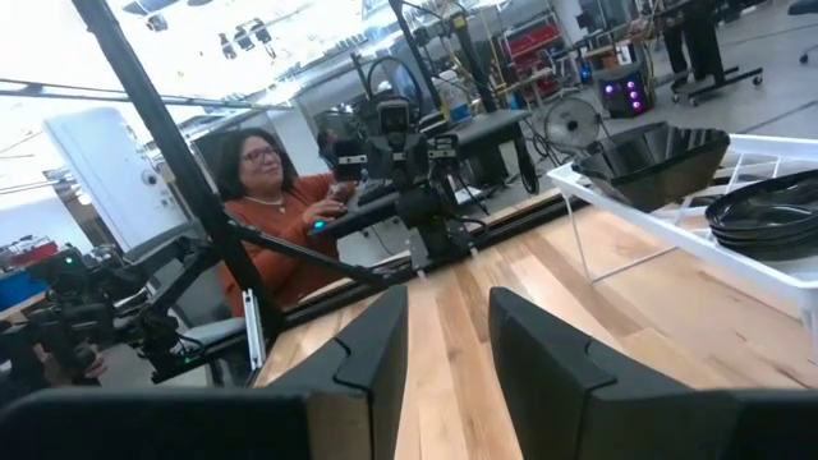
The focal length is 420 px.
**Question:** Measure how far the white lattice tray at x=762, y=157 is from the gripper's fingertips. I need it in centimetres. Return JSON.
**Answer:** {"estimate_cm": 34}

